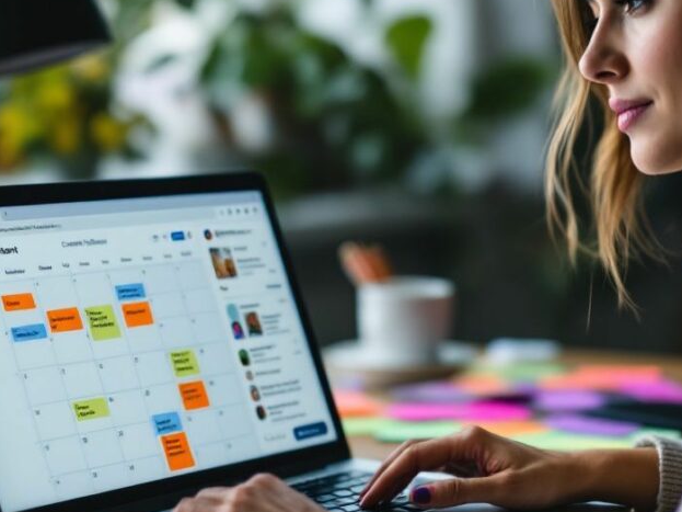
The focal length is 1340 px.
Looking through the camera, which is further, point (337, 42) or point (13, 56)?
point (337, 42)

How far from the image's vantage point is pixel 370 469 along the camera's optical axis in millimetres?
1200

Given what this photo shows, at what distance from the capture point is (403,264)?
3.17 meters

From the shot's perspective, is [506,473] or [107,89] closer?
[506,473]

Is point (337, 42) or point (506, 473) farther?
point (337, 42)

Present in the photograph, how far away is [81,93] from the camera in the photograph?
233 centimetres

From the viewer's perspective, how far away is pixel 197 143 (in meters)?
2.84

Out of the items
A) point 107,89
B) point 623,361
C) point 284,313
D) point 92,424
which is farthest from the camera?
point 107,89

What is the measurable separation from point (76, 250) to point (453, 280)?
215 cm

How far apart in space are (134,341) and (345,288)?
6.24ft

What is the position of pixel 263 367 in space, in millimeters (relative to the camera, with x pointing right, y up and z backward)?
(-68, -98, -1187)

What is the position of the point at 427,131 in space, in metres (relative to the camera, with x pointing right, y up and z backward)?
(0.20, 0.29, -3.12)

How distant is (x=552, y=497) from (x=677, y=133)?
12.3 inches

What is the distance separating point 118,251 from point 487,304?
2170mm

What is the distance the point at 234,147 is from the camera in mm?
2847

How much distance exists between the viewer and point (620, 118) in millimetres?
1029

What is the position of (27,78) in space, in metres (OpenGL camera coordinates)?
(-0.54, 0.31, -2.34)

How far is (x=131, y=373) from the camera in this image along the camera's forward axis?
1.08 m

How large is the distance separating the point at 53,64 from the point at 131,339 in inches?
16.8

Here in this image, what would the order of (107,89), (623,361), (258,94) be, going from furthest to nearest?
(258,94) > (107,89) > (623,361)

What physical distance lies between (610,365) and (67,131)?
1037 millimetres

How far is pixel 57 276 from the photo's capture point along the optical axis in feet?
3.52

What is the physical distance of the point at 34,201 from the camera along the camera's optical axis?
109 cm
